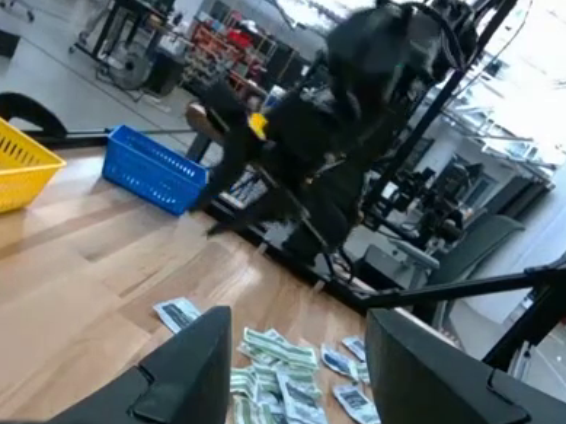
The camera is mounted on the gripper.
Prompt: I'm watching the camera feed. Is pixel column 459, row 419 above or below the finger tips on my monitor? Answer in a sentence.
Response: In the camera image, pixel column 459, row 419 is below the finger tips.

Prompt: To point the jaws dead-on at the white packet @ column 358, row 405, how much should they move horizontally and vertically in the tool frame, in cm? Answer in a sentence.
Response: Shift it 9.7 centimetres right and 26.6 centimetres down.

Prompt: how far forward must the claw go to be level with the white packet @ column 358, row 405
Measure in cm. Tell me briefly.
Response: About 31.5 centimetres, forward only.

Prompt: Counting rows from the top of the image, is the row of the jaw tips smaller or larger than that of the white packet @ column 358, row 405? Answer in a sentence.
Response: The row number is smaller for the jaw tips.

